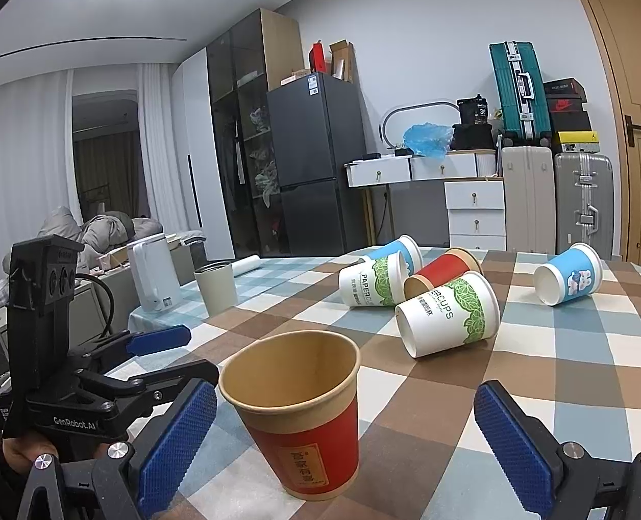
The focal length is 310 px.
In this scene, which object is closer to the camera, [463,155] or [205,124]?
[463,155]

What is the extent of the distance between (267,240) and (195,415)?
12.531ft

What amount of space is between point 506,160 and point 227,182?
3288mm

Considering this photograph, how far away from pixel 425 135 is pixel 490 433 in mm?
2290

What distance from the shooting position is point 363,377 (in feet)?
0.88

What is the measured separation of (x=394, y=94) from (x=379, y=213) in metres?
1.20

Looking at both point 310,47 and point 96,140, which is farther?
point 96,140

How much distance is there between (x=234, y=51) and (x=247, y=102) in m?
0.75

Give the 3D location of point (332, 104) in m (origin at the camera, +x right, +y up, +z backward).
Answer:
(0.083, 1.382, -2.535)

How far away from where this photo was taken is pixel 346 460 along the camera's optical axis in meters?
0.14

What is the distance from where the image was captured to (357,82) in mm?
2790

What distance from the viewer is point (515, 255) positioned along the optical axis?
570 mm

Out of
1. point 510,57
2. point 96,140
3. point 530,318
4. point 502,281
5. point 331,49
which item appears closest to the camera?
point 530,318

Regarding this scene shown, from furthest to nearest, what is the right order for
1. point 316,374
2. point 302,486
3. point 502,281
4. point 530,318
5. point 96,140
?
point 96,140 > point 502,281 > point 530,318 > point 316,374 > point 302,486

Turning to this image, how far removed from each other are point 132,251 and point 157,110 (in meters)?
3.73

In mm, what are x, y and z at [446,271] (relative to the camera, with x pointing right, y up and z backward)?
(152, -12, -360)

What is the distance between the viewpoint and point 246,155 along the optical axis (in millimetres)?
3682

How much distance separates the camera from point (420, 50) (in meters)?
2.27

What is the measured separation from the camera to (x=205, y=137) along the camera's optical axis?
3790 mm

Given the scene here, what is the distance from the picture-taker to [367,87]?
2750 mm

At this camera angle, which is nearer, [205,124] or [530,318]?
[530,318]

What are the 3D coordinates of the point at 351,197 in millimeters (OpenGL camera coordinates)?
(280, 573, -2816)

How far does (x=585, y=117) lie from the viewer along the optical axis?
4.300 feet
